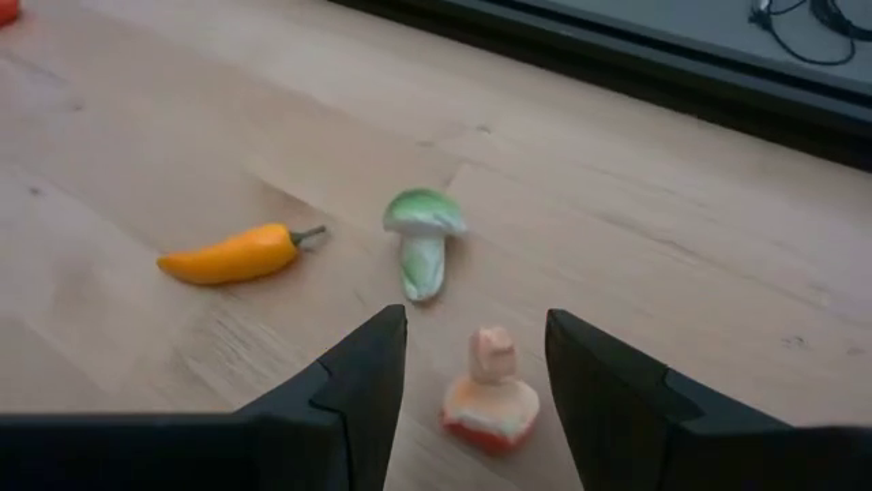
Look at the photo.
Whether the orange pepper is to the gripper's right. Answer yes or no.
No
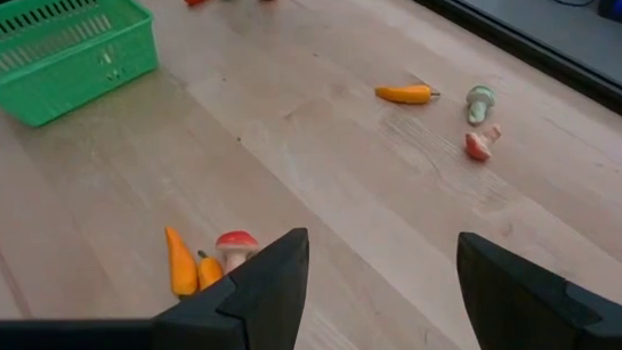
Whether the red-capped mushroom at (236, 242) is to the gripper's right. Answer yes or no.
No
